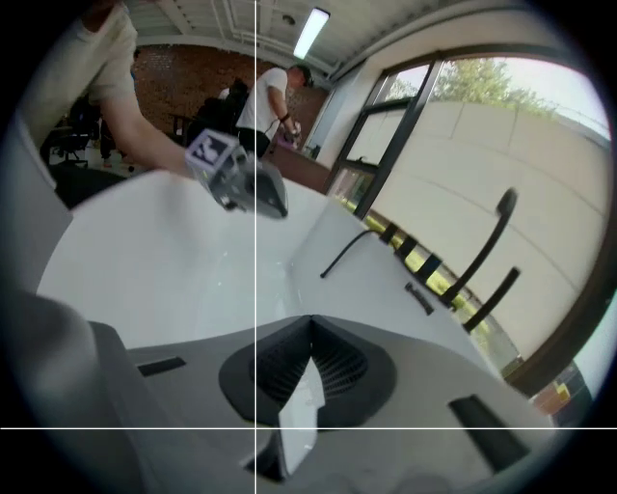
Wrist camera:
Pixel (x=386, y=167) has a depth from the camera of 120.6 cm.
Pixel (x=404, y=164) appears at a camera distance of 108.4 cm.
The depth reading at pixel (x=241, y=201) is 23.8 cm.
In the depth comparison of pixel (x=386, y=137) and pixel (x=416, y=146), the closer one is pixel (x=416, y=146).
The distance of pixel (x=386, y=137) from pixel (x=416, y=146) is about 43.8 cm.
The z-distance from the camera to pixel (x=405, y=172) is 107.7 cm.
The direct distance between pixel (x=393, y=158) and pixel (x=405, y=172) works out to 20.6 cm.
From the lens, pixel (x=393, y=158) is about 115.4 cm away.
